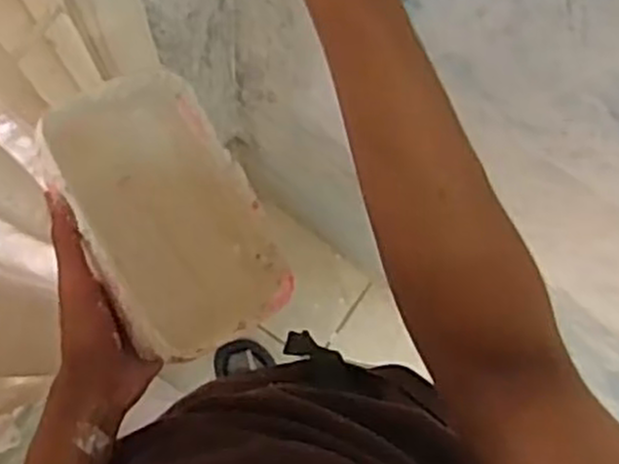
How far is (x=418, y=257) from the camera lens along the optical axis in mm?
411

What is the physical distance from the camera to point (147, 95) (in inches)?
20.74

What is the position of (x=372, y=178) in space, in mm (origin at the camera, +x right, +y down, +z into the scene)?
(34, -28, 415)

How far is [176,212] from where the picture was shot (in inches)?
22.14

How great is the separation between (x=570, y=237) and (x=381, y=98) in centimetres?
49.8

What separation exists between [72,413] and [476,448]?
261 mm

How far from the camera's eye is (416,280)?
41.6cm

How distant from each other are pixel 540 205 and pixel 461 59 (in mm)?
226

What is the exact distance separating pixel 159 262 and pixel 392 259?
19.8 centimetres

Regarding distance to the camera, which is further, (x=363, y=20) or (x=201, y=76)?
(x=201, y=76)

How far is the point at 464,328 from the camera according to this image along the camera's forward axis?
1.315ft

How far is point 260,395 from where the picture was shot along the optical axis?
524mm

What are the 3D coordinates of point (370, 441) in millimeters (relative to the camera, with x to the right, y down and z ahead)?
(36, 122, 451)

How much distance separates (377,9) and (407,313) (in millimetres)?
166

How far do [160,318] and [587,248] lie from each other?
1.591 feet

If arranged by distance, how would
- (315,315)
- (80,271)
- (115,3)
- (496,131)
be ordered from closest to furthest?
(80,271) < (115,3) < (496,131) < (315,315)

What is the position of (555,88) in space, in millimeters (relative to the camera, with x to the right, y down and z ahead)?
(183, -107, 582)

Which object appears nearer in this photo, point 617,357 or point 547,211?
point 547,211

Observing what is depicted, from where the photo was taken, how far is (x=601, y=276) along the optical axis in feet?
2.806

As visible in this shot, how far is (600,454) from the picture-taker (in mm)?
349

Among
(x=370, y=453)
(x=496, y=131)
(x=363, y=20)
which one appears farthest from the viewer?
(x=496, y=131)

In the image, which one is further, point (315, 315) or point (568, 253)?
point (315, 315)

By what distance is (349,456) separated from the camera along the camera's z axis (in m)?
0.437
